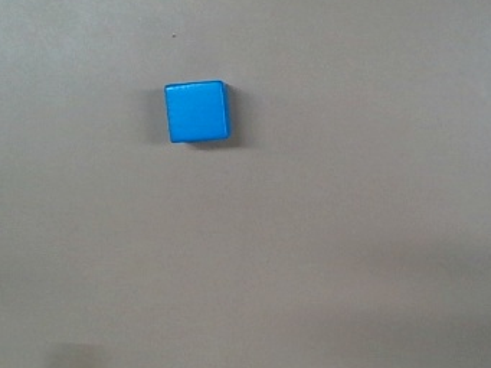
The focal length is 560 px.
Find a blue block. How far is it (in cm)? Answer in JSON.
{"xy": [197, 106], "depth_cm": 47.5}
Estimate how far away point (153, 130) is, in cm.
52.8
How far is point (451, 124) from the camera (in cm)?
53.2
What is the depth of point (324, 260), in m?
0.56
